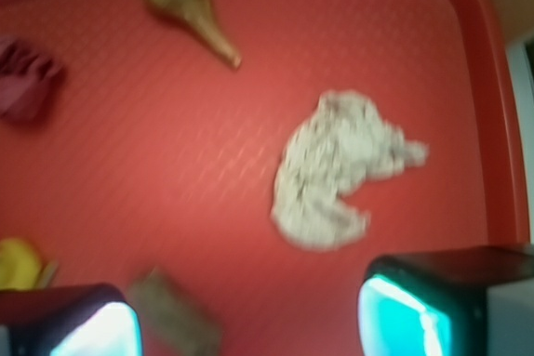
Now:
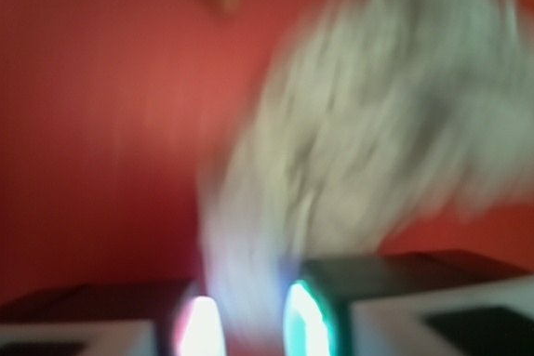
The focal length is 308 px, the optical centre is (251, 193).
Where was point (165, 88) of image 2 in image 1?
[227, 121]
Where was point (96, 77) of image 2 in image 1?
[198, 122]
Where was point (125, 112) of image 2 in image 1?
[212, 134]
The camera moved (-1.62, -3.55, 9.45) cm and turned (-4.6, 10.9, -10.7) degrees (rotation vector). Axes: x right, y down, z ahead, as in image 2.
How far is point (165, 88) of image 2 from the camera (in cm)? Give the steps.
Same point in image 1: (227, 121)
Lens distortion: small
Corrected for the turn = (227, 121) rotated by (4.6, -10.9, 10.7) degrees = (183, 83)
Parallax in x = 183 - 165 = 18 px
Pixels from centre = 183 - 251 = -68 px
Depth = (focal length * move right - pixels from centre * move ahead) / parallax = (308 * (-1.62) - (-68) * 9.45) / 18 = (-498.96 - (-642.6)) / 18 = 143.64 / 18 = 8.0 cm
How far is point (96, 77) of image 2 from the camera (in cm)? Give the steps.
Same point in image 1: (198, 122)
Lens distortion: too large to triangulate
Estimated depth: about 7.4 cm
